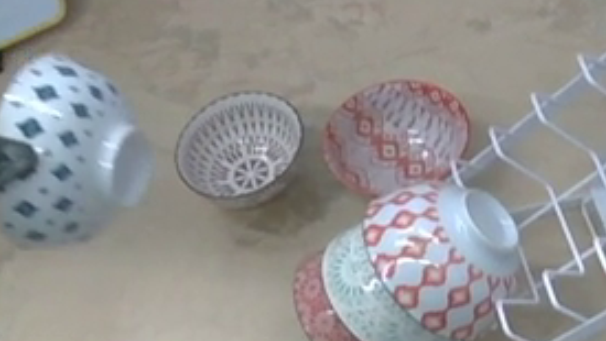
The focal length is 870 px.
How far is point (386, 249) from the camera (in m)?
0.540
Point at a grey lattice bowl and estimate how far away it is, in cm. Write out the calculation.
Location: (236, 148)
Endpoints: (182, 132), (294, 162)
Size in pixels = sqrt((294 - 182)**2 + (162 - 132)**2) = 116 px
Real size ~ 10.5 cm
Depth = focal length * real size / size in pixels = 870 * 10.5 / 116 = 78.8 cm
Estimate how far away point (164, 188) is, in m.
0.832
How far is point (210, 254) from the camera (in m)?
0.776
